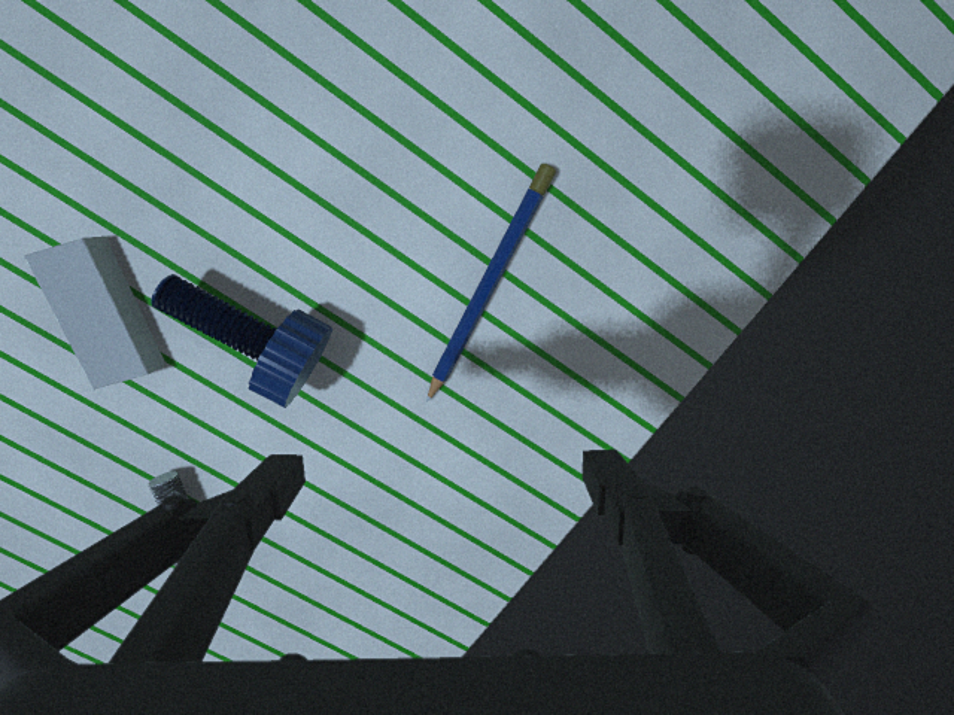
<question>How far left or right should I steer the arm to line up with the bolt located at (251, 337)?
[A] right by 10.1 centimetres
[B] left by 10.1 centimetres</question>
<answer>B</answer>
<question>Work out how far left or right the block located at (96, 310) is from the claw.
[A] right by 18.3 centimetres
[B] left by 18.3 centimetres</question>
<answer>B</answer>
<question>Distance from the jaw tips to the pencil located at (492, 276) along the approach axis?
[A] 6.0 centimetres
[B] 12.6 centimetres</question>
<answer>B</answer>
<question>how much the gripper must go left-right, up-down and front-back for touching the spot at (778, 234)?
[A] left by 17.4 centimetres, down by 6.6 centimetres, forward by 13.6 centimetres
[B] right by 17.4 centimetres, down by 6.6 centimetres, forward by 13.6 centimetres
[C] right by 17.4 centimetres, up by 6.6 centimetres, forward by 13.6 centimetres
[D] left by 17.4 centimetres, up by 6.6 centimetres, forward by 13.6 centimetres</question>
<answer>C</answer>
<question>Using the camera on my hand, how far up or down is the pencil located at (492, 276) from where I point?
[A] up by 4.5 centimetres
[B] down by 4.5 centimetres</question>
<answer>A</answer>
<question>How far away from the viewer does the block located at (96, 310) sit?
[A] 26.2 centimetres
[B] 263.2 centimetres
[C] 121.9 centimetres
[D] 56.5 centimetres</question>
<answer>A</answer>
